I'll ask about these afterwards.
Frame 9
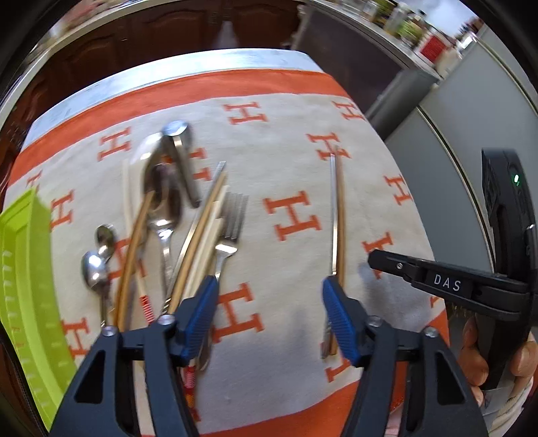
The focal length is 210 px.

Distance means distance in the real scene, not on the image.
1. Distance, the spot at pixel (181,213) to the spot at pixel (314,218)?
~13.6cm
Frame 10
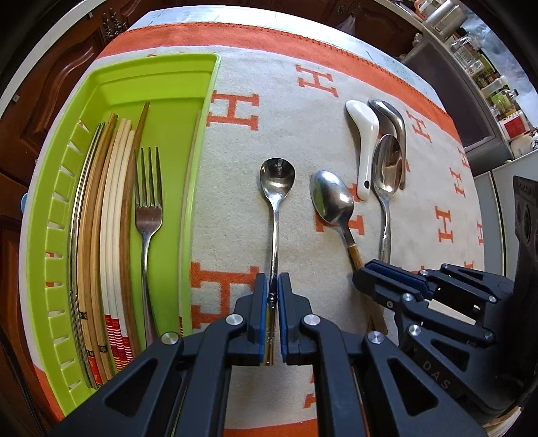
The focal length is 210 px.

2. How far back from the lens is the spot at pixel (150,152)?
~12.9cm
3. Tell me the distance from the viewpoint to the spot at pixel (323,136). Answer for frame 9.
~25.6cm
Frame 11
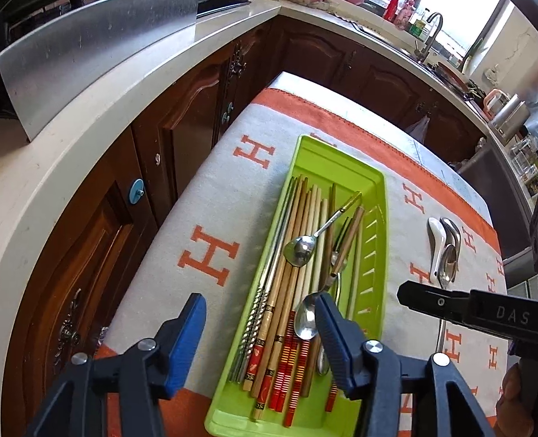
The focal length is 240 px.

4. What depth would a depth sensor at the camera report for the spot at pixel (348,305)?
~22.1cm
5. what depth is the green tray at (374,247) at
~23.4cm
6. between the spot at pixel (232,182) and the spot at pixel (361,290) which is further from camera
The spot at pixel (232,182)
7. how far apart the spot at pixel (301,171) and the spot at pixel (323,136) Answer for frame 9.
~7.6cm
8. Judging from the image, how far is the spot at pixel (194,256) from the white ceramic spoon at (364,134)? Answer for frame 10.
~17.7cm
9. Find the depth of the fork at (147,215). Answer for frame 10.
~12.1cm
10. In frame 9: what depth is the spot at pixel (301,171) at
~22.9cm
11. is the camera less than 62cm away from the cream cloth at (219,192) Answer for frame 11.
Yes
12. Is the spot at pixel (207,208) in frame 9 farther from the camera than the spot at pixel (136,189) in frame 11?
No
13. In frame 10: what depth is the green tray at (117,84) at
~10.7cm
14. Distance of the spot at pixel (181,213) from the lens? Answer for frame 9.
~18.4cm
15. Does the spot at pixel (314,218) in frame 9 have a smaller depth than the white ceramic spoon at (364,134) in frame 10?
No
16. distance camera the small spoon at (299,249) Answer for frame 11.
~22.7cm
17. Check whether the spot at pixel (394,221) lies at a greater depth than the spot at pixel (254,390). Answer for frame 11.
Yes
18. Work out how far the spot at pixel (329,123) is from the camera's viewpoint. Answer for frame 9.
~26.7cm
